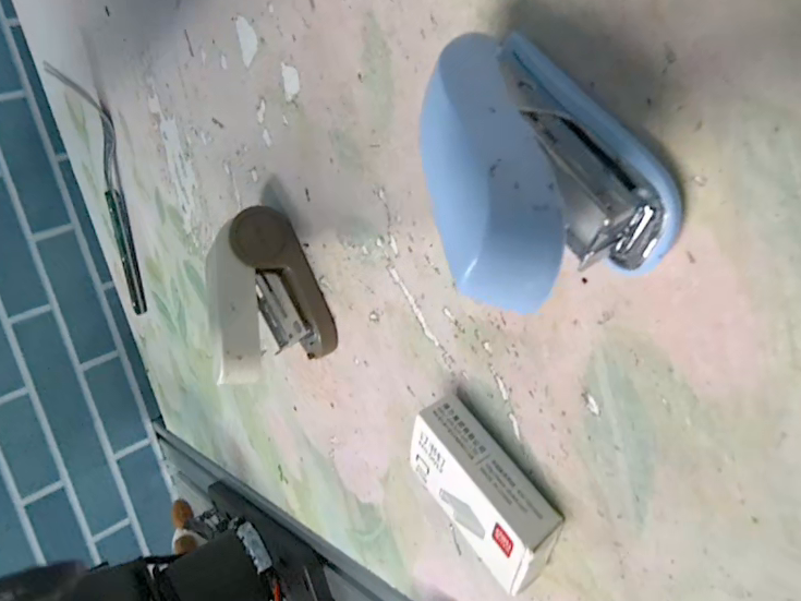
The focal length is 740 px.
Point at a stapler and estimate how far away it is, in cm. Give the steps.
Position in the image: (263, 284)
Edges: (211, 307), (313, 272)
Apparent size = √((313 - 211)² + (307 - 272)²) = 108 px
Actual size ≈ 4.3 cm
Depth = focal length × actual size / apparent size = 740 × 4.3 / 108 = 29.5 cm
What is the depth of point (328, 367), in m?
0.34
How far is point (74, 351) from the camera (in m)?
0.73
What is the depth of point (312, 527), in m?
0.44
